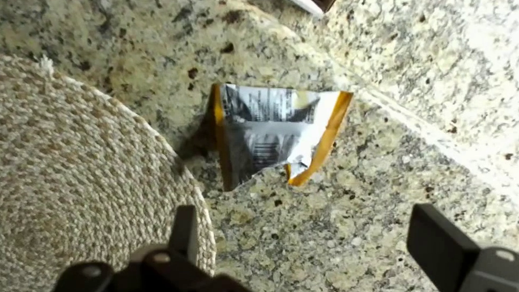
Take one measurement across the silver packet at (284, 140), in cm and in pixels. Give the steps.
True size ≈ 9.4 cm
Endpoints: (216, 136), (332, 143)
Apparent size = √((332 - 216)² + (143 - 136)²) = 116 px
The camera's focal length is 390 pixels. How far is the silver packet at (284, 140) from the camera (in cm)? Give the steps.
Depth = focal length · true size / apparent size = 390 · 9.4 / 116 = 31.6 cm
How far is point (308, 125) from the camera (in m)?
0.301
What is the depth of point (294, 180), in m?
0.297
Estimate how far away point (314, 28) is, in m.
0.408
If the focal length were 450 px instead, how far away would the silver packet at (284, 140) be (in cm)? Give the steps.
Depth = focal length · true size / apparent size = 450 · 9.4 / 116 = 36.5 cm
